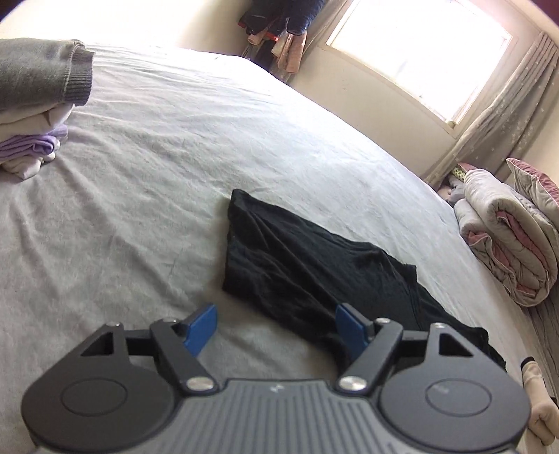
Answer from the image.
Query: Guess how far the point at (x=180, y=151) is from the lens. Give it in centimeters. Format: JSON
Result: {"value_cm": 26.6}
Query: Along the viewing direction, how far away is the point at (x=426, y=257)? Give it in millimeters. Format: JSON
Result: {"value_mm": 418}
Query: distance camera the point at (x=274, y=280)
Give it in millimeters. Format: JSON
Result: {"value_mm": 196}
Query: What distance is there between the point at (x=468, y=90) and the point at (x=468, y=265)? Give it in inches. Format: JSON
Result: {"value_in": 86.1}
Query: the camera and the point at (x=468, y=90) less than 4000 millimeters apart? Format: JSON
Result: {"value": true}
